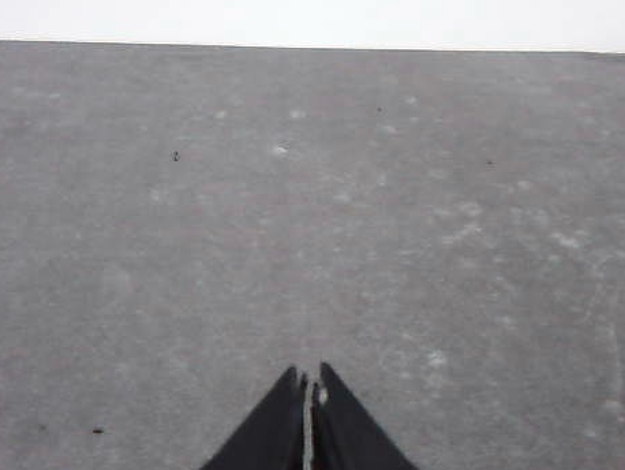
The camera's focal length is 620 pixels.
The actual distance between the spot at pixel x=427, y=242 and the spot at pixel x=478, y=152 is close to 5.8 in.
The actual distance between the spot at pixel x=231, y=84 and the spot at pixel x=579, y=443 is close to 17.9 in.
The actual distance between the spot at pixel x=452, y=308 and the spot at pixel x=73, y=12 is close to 21.3 in.
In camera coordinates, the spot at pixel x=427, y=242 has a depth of 14.9 in.
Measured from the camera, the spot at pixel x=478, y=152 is 19.4 in away.
